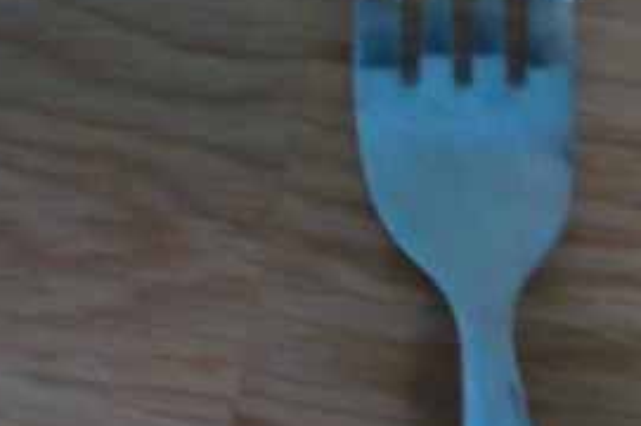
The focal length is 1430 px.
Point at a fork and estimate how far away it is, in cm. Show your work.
Pixel: (467, 166)
Edge pixels: (379, 216), (566, 216)
Apparent size = 566 - 379 = 187 px
Real size ≈ 2.2 cm
Distance = focal length × real size / apparent size = 1430 × 2.2 / 187 = 16.8 cm
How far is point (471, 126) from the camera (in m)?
0.178
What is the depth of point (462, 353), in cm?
16.6
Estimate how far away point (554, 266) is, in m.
0.179
